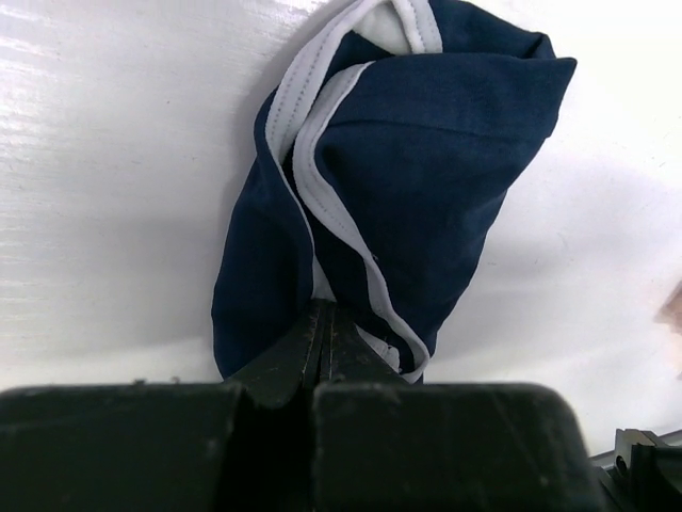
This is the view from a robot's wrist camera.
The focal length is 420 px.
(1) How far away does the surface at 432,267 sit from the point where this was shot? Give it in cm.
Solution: 14.2
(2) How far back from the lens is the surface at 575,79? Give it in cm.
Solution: 14.2
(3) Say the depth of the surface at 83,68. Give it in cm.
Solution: 8.7
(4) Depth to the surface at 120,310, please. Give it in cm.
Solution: 12.2
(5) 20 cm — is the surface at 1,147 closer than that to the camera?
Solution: yes
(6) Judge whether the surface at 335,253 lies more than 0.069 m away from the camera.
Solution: yes
